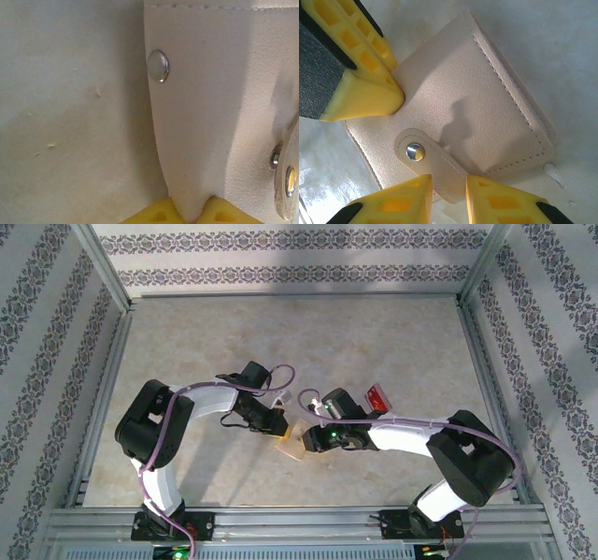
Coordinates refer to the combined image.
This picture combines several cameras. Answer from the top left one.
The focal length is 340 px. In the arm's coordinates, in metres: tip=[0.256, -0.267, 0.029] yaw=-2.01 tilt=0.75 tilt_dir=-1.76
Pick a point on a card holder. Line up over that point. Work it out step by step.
Card holder: pixel (220, 77)
Spot straight below the gripper: (156, 196)
Error right in the image: about -0.001 m
Error up in the image: about 0.043 m
Image right, in the arm's axes = (cos(yaw), sin(yaw)) = (cos(-2.01), sin(-2.01)) = (-0.425, -0.905)
Image up, in the arm's axes = (-sin(yaw), cos(yaw)) = (0.905, -0.425)
Move = error right * image right + error up * image up = -0.001 * (-0.425, -0.905) + 0.043 * (0.905, -0.425) = (0.039, -0.017) m
Goal = tip + move = (0.256, -0.267) + (0.039, -0.017) = (0.295, -0.284) m
Length of the move = sqrt(0.039^2 + (-0.017)^2) = 0.043 m
Lined up before the move (within 0.02 m)? 0.043 >= 0.02, so no
